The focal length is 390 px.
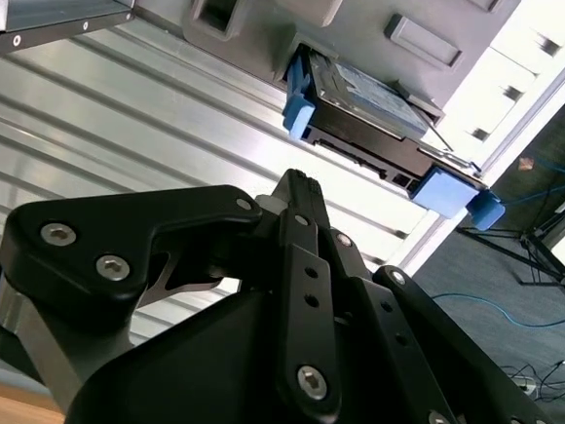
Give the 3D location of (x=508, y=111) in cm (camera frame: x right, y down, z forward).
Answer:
(19.3, -8.6, 33.3)

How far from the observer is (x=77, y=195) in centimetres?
37.6

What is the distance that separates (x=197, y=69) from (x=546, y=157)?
1.28 m

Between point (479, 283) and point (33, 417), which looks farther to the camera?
point (479, 283)

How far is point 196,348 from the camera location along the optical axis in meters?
0.07

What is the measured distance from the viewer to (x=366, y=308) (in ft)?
0.30

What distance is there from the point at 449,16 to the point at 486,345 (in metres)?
1.70

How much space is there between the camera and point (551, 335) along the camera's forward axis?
1.62 metres

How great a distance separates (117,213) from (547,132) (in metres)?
1.41

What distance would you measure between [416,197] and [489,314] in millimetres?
1614

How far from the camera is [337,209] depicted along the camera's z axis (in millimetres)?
383

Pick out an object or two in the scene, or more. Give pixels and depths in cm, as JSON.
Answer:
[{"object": "rail", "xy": [298, 110], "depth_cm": 16.8}]

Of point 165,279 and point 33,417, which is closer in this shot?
point 165,279

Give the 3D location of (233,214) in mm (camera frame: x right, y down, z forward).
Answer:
(-13, 1, 105)

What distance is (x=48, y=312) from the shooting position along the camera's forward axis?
0.228 feet

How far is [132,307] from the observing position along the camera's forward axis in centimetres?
7.1

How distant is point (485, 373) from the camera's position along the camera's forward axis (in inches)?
3.53
